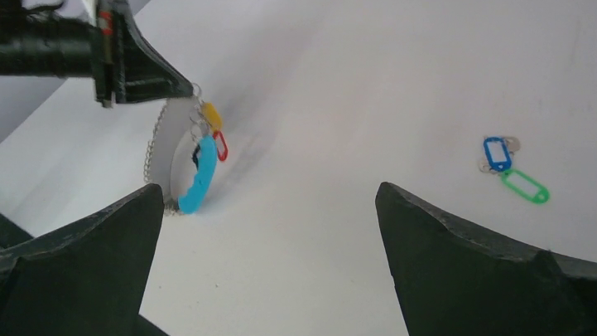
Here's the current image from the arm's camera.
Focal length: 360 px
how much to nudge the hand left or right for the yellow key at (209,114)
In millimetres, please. For the yellow key at (209,114): 76 mm to the left.
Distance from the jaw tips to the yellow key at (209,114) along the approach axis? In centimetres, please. 23.3 cm forward.
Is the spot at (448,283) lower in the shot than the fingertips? Yes.
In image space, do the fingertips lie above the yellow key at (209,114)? No.
